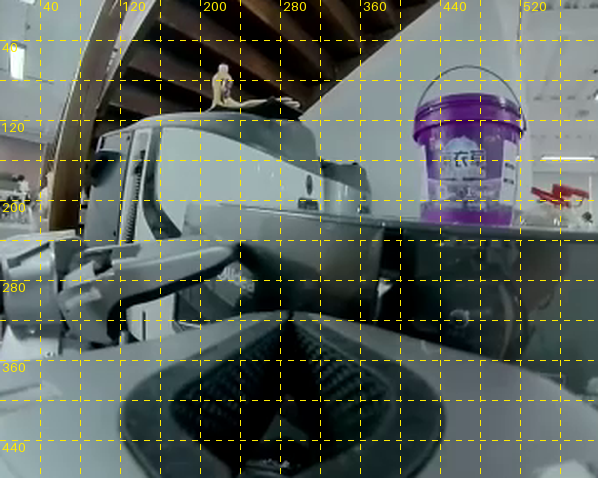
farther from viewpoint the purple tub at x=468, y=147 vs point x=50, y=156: Point x=50, y=156.
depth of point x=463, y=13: 113.3 centimetres.
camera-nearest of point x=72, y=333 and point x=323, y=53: Point x=72, y=333.
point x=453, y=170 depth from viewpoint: 31.4 centimetres.
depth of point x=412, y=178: 147.7 centimetres.
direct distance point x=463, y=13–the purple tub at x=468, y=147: 175.3 centimetres.
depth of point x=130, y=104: 120.2 centimetres.
